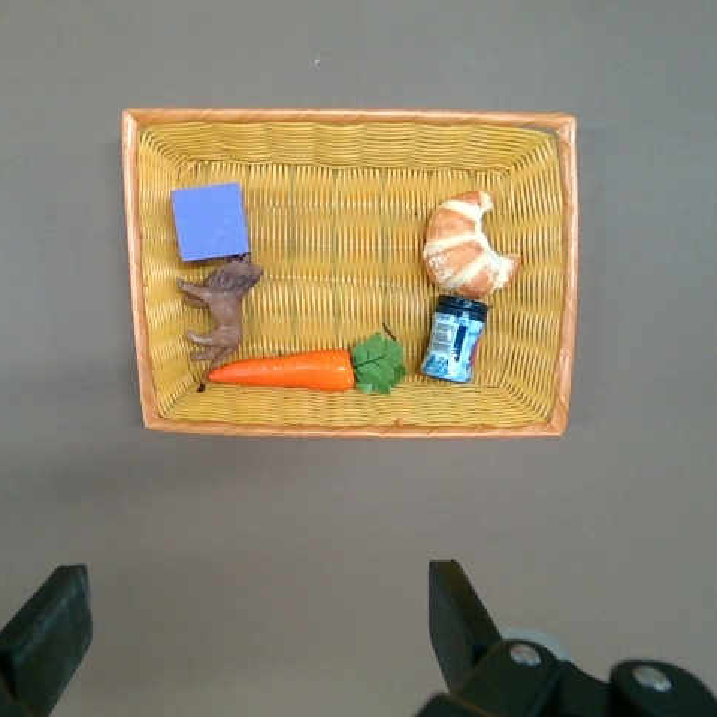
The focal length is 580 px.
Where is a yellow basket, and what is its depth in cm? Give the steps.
Pixel: (344, 185)
Opposite edges: (132, 273), (575, 273)
Apparent span = 575 - 132 = 443 px
Actual span ≈ 39.5 cm
Depth = focal length * actual span / apparent span = 580 * 39.5 / 443 = 51.7 cm
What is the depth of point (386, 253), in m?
0.566
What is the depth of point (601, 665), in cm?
62.9
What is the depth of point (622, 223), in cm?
56.6
